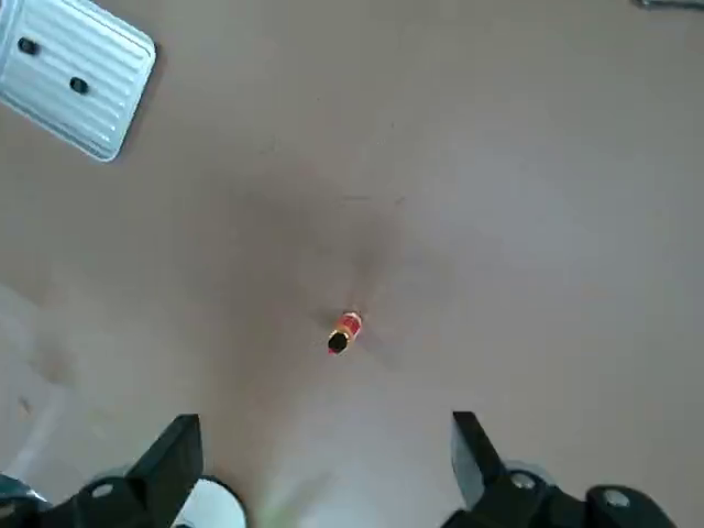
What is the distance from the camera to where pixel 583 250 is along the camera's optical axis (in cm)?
55.3

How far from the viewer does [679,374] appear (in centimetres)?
55.2

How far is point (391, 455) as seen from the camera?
647 millimetres

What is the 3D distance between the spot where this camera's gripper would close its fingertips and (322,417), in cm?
53.7

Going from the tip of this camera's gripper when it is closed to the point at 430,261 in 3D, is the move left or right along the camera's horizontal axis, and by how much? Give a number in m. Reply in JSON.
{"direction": "right", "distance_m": 0.116}

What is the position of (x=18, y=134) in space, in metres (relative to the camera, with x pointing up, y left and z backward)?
(0.213, 0.544, -0.686)

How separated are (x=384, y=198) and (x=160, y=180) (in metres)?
0.347

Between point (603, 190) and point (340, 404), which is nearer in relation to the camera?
point (603, 190)

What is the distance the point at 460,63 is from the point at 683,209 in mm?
333

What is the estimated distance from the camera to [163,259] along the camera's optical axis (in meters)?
0.671

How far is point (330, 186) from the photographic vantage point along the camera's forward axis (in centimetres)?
60.5

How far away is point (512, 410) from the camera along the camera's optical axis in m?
0.601

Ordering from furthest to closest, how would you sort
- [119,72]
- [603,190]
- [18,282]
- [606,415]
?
[18,282], [119,72], [606,415], [603,190]

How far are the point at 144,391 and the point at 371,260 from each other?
0.449 m

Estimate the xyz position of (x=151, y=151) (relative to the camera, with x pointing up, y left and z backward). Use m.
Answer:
(0.175, 0.309, -0.647)

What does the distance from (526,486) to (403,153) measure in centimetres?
52.8

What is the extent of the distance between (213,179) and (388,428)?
457 millimetres

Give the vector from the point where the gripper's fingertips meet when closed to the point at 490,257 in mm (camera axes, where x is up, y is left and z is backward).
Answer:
(65, -194, -421)

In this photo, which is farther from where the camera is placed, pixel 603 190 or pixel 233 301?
pixel 233 301

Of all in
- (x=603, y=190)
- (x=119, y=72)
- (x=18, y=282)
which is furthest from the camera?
(x=18, y=282)

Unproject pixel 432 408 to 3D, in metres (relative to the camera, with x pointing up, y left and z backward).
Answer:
(-0.209, -0.116, -0.623)

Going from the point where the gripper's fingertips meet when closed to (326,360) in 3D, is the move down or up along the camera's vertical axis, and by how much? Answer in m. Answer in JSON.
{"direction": "down", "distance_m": 0.088}

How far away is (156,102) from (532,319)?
0.628 meters

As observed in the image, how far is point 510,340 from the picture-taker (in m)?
0.587

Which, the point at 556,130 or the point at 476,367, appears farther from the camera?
the point at 476,367

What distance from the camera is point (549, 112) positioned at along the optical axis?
0.537 metres

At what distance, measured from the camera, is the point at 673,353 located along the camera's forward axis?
0.550m
